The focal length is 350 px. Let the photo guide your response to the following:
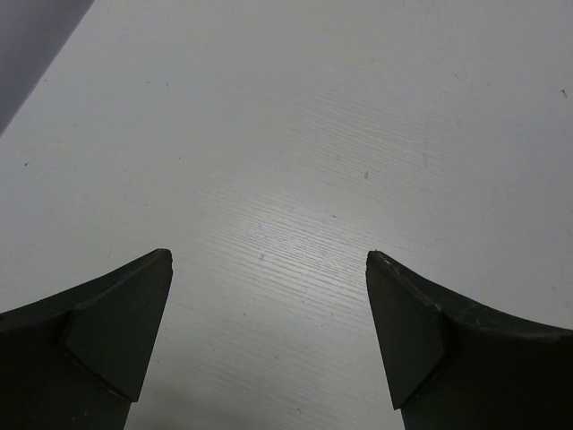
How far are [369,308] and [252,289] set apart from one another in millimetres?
100

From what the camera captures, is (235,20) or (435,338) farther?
(235,20)

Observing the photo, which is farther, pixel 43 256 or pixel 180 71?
pixel 180 71

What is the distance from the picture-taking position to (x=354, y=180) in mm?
332

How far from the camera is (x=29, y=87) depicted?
32.9 centimetres

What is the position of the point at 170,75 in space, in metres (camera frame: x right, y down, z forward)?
(-0.108, -0.141, 0.345)

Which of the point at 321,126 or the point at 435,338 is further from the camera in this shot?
the point at 321,126

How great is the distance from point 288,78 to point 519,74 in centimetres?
26.1

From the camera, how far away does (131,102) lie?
333 millimetres

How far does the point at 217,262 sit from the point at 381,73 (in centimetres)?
25.9

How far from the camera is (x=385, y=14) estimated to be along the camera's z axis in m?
0.39

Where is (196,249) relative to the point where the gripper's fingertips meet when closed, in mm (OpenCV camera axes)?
(-66, 10, 150)

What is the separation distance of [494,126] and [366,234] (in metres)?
0.19

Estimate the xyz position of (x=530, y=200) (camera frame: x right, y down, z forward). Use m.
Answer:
(0.249, -0.018, 0.344)

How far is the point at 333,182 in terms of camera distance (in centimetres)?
33.0

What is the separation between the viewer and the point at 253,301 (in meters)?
0.29

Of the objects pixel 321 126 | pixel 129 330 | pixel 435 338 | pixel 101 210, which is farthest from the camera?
pixel 321 126

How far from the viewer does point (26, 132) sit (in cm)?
31.5

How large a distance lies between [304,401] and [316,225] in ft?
0.47

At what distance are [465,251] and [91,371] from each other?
321 millimetres

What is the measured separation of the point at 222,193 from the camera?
1.037ft

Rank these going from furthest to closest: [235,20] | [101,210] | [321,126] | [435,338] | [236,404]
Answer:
[235,20]
[321,126]
[101,210]
[236,404]
[435,338]

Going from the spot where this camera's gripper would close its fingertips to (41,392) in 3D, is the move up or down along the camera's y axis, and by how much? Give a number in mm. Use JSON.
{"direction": "down", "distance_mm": 19}

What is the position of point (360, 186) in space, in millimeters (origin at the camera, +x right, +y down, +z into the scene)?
(76, -30, 331)

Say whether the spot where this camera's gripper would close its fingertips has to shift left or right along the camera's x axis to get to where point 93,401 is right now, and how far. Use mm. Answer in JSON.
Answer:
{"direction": "left", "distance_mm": 43}

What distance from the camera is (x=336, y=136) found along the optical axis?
0.34 m

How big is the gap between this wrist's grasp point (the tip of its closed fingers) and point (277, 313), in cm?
15.5
